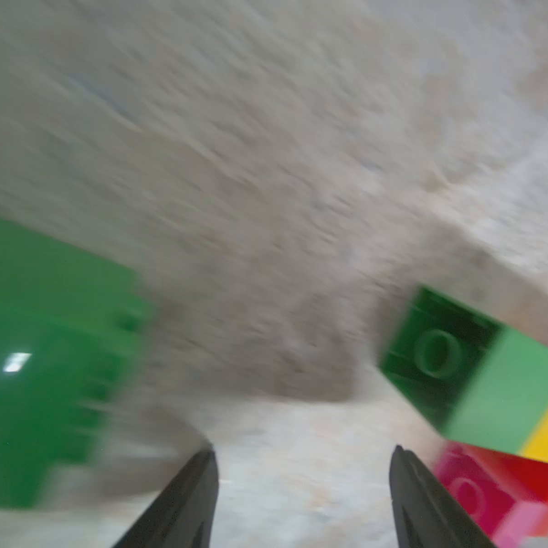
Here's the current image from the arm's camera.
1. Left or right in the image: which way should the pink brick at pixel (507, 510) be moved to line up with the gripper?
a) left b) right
a) left
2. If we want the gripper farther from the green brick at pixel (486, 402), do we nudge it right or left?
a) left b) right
a) left
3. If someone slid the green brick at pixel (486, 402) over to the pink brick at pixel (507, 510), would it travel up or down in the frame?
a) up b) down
b) down
